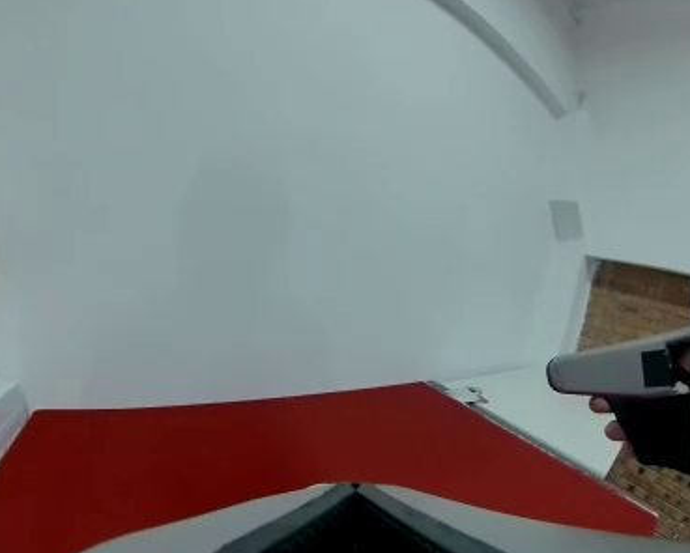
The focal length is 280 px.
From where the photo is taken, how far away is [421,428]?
24.11 inches

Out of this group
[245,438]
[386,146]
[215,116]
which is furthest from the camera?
[386,146]

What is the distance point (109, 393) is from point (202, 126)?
23.84 inches

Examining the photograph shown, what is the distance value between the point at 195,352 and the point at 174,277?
171mm

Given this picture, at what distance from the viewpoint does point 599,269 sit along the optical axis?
1.30 m

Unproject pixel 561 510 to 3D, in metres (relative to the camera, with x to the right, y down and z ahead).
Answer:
(0.422, 0.418, 0.329)

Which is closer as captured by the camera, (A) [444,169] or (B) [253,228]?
(B) [253,228]

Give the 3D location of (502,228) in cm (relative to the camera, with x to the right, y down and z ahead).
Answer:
(62.6, -21.5, 107.7)

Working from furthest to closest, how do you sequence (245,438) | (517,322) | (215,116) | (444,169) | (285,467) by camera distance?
(517,322) > (444,169) > (215,116) > (245,438) > (285,467)

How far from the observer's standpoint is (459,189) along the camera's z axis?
93.0 centimetres

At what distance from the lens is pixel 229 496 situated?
1.079ft

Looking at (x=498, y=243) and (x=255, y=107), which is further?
(x=498, y=243)

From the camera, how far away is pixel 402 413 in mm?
679

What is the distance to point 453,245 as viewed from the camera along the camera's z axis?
94.2cm

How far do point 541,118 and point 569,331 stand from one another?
3.598 ft

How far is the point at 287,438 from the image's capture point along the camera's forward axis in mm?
510

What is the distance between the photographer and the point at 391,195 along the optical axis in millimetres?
802

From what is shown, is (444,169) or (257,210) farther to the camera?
(444,169)

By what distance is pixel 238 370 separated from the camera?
62.6cm

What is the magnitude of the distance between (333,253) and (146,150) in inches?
18.70

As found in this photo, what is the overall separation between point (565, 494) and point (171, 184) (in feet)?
3.42

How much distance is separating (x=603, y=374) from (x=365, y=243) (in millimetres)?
674

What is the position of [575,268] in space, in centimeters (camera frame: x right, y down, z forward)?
(117.8, -10.4, 124.1)
